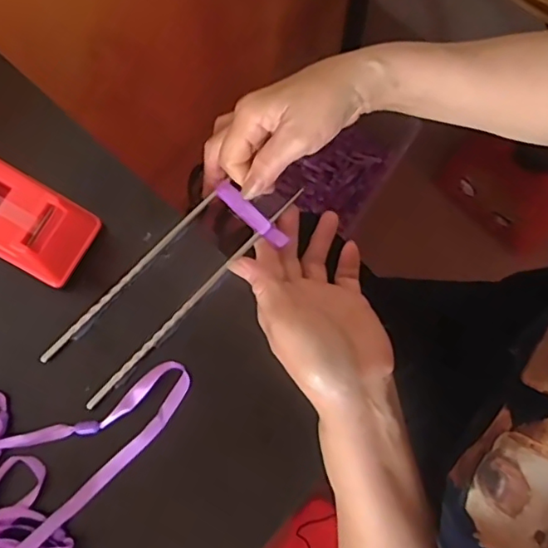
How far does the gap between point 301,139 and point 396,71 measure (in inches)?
3.19

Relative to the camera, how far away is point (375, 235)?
1201 mm

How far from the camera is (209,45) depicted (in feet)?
3.030

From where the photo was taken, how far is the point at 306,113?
1.236 ft

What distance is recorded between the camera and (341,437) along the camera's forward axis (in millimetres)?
360

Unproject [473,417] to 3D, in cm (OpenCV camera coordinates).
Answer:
(18.7, 13.4, 52.7)

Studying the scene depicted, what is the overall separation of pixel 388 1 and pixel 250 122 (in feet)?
3.968

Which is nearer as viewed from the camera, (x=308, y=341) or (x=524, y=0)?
(x=308, y=341)

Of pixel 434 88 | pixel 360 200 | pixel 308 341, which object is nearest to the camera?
pixel 308 341

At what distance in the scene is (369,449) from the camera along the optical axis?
0.358 metres

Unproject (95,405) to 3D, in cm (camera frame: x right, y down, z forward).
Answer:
(-12.6, 9.3, 39.9)

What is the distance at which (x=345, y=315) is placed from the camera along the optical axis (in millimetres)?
384

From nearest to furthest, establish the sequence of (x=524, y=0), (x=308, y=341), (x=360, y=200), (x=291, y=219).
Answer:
1. (x=308, y=341)
2. (x=291, y=219)
3. (x=524, y=0)
4. (x=360, y=200)

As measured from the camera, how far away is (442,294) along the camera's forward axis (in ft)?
1.942

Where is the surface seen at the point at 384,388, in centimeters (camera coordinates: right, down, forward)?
(7.1, 7.4, 36.3)

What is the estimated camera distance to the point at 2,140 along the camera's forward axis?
468mm

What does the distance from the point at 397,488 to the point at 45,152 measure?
1.219ft

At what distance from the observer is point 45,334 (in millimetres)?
418

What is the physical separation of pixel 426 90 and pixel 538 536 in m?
0.288

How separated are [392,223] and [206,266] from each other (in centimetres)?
82.2

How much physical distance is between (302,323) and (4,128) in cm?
30.8

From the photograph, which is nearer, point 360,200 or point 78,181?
point 78,181
